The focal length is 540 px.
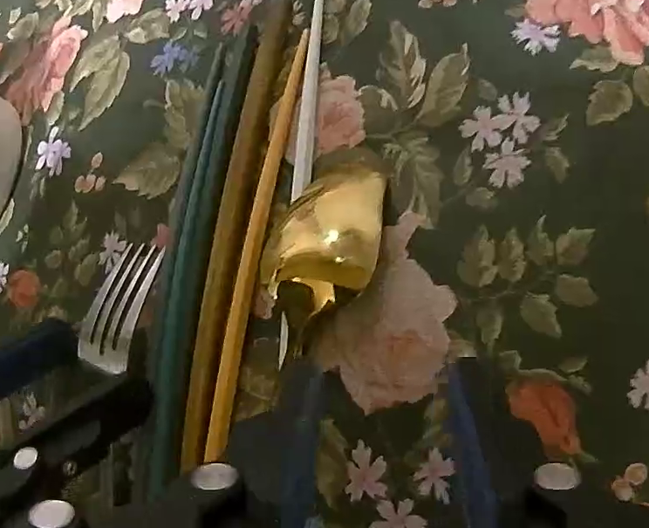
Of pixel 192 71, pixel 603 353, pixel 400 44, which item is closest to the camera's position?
pixel 603 353

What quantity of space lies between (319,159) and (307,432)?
0.303 feet

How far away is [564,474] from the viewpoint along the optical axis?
0.241ft

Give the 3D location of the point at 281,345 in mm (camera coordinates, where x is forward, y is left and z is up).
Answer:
(153, 12, -23)

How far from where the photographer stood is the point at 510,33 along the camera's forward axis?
5.70 inches

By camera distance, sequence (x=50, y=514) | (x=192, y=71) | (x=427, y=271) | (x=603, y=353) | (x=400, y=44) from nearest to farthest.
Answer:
(x=50, y=514), (x=603, y=353), (x=427, y=271), (x=400, y=44), (x=192, y=71)

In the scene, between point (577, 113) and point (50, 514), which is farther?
point (577, 113)

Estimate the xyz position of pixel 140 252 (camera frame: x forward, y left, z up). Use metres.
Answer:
(0.184, 0.066, 0.004)

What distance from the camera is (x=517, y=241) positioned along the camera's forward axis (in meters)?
0.127

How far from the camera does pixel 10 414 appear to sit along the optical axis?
197 mm

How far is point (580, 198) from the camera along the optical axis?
12.3cm

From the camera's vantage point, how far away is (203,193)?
0.559 feet

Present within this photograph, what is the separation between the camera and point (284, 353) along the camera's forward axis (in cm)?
15.0

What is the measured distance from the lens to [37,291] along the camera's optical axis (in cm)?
20.2

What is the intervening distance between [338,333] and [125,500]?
0.099 m

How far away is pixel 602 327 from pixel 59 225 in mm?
199

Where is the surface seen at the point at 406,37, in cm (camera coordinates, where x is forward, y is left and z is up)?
(15.8, -2.5, 7.2)

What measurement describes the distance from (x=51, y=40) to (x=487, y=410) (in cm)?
27.3

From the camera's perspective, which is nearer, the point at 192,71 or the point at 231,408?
the point at 231,408

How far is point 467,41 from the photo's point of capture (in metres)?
0.150

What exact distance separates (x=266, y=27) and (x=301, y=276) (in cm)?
9.6

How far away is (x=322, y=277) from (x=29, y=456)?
0.298ft

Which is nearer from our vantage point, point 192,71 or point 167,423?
point 167,423
